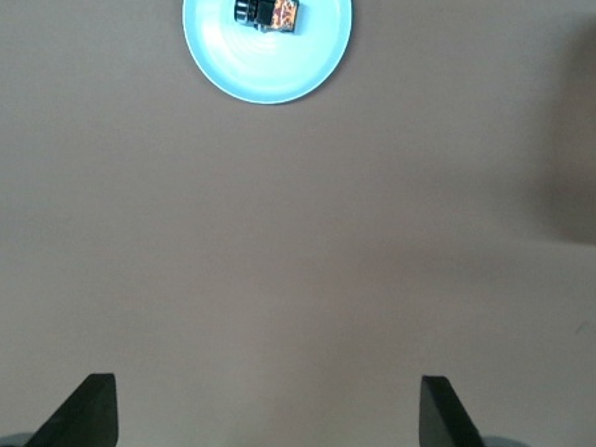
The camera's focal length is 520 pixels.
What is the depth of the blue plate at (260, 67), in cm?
57.0
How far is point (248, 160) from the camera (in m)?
0.612
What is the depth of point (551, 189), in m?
0.596
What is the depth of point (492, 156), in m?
0.592
